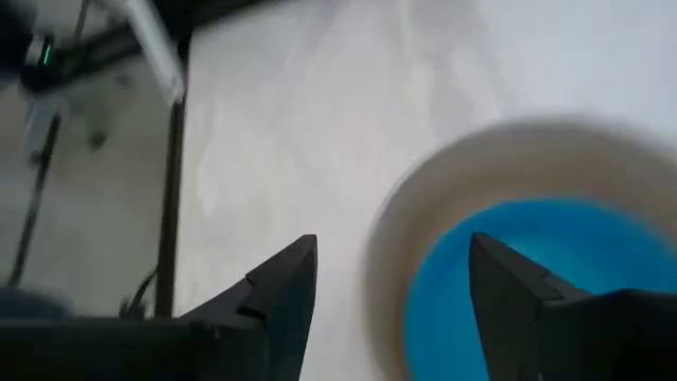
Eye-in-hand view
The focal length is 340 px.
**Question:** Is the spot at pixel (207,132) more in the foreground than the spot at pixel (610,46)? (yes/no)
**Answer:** No

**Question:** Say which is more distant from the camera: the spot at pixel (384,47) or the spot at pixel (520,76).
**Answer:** The spot at pixel (384,47)

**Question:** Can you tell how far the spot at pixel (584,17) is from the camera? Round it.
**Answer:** 28 centimetres

